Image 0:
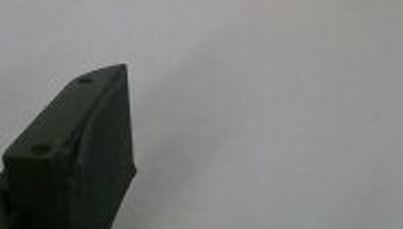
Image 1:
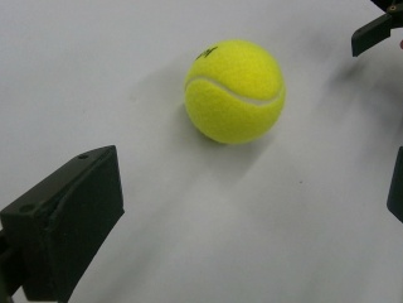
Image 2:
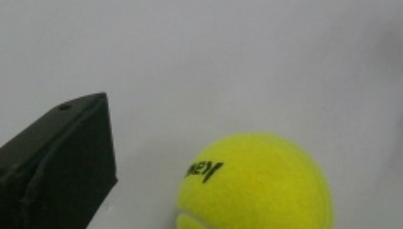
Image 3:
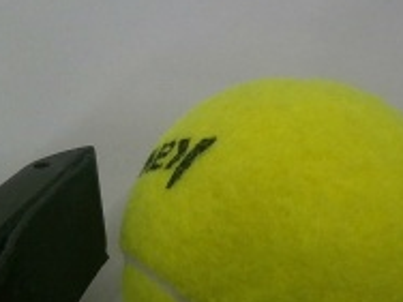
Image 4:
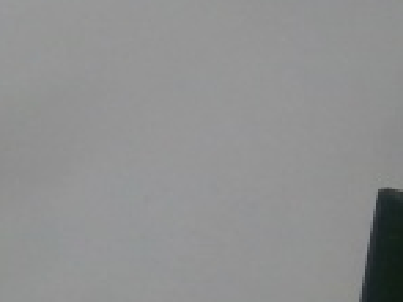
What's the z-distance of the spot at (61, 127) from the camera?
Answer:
Around 9.3 in.
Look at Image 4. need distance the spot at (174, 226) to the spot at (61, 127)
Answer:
That's roughly 2.4 in.
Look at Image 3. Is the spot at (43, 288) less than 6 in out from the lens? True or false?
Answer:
True.
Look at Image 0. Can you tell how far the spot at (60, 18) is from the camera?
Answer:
About 6.2 in.
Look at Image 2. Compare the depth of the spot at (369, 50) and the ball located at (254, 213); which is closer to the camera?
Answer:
That's the ball located at (254, 213).
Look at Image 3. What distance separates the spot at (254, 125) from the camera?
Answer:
It's roughly 2.7 in from the lens.
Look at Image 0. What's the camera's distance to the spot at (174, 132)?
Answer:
Somewhere near 6.1 in.
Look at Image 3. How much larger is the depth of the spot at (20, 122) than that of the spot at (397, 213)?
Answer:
The spot at (20, 122) is farther by 2.7 in.
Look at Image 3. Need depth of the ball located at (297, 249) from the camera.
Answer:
Roughly 2.3 in.
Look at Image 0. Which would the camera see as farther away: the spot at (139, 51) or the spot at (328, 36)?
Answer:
The spot at (328, 36) is deeper.
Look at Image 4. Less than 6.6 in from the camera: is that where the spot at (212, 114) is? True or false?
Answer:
False.
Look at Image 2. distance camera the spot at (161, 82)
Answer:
About 8.4 in.
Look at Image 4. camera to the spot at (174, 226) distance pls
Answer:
9.5 in.
